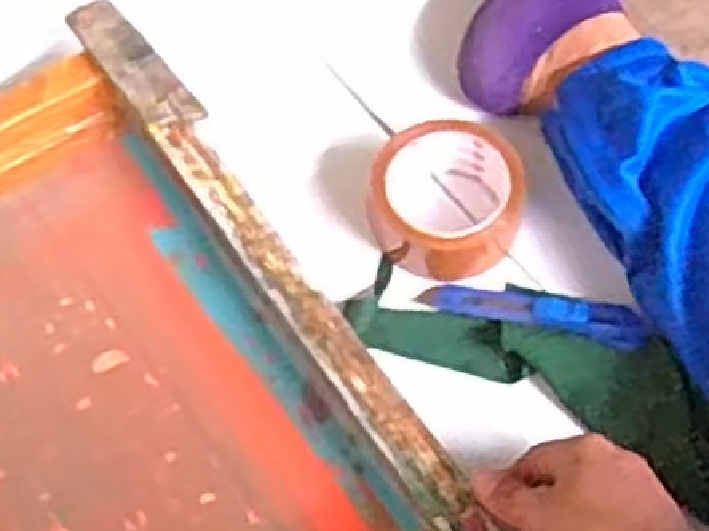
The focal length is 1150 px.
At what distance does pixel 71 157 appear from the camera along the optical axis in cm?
78.4

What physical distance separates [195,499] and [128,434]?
0.061m

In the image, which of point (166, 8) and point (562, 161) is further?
point (166, 8)

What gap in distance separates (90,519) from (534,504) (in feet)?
0.881

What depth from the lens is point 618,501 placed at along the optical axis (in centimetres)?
54.7

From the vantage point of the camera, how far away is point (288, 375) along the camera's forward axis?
727mm

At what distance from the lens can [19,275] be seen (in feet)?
2.498

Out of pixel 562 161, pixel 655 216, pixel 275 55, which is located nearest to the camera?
pixel 655 216

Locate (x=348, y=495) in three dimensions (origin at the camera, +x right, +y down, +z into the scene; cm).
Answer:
(-0.3, 13.5, 68.6)

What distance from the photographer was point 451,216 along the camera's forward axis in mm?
783

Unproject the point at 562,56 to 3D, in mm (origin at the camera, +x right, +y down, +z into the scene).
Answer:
(138, -139, 752)

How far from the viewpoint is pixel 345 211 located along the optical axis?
779mm

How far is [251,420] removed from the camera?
0.715 metres

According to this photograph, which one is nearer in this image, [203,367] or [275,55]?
[203,367]

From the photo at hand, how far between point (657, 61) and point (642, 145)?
0.073m

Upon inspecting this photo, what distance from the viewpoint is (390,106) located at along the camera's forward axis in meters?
0.810

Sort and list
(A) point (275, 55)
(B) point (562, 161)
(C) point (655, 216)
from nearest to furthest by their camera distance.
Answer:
(C) point (655, 216) → (B) point (562, 161) → (A) point (275, 55)

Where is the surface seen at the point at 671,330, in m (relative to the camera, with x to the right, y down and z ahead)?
(0.186, 0.038, 0.669)

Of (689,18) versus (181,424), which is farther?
(689,18)

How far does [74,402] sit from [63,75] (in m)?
0.226

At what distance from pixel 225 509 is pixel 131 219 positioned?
206 millimetres

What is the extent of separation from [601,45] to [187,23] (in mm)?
303

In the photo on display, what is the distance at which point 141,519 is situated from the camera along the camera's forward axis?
0.695 m
